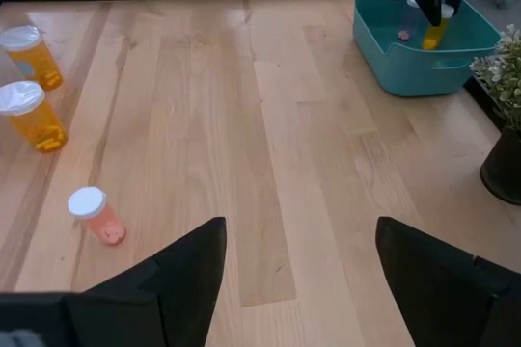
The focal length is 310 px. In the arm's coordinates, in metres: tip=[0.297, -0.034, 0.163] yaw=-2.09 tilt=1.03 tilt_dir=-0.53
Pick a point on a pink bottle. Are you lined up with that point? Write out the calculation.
Pink bottle: at (90, 208)
Spot straight below the gripper: (279, 335)
Offset right in the image ≈ -0.149 m
Offset up in the image ≈ 0.074 m
Image right, in the arm's axes = (cos(yaw), sin(yaw)) = (cos(-2.09), sin(-2.09)) = (-0.496, -0.868)
Image up, in the arm's axes = (-sin(yaw), cos(yaw)) = (0.868, -0.496)
Move = offset right · image right + offset up · image up = -0.149 · (-0.496, -0.868) + 0.074 · (0.868, -0.496) = (0.138, 0.093) m
New position = tip + move = (0.297, -0.034) + (0.138, 0.093) = (0.435, 0.059) m
Distance to move = √(0.138² + 0.093²) = 0.166 m
Lined up (within 0.02 m)? 0.166 ≥ 0.02, so no
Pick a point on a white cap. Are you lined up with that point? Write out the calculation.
White cap: at (19, 96)
Spot straight below the gripper: (279, 335)
Offset right in the image ≈ -0.258 m
Offset up in the image ≈ 0.195 m
Image right, in the arm's axes = (cos(yaw), sin(yaw)) = (cos(-2.09), sin(-2.09)) = (-0.496, -0.868)
Image up, in the arm's axes = (-sin(yaw), cos(yaw)) = (0.868, -0.496)
Move = offset right · image right + offset up · image up = -0.258 · (-0.496, -0.868) + 0.195 · (0.868, -0.496) = (0.297, 0.127) m
New position = tip + move = (0.297, -0.034) + (0.297, 0.127) = (0.594, 0.093) m
Distance to move = √(0.297² + 0.127²) = 0.323 m
Lined up (within 0.02 m)? 0.323 ≥ 0.02, so no
